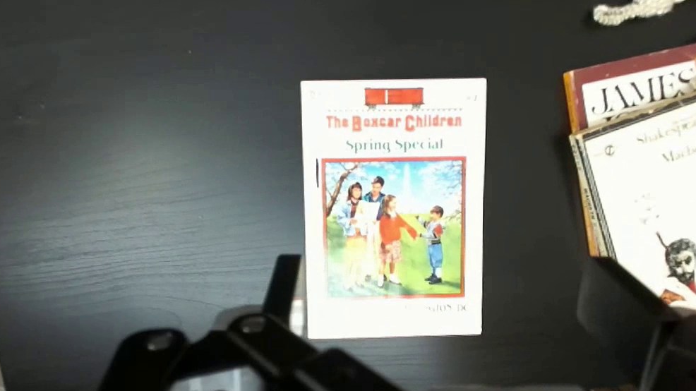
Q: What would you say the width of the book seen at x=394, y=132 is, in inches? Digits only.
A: 5.4
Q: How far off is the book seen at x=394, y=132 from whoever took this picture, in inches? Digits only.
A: 15.3
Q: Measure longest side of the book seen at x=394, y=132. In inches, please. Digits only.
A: 7.8
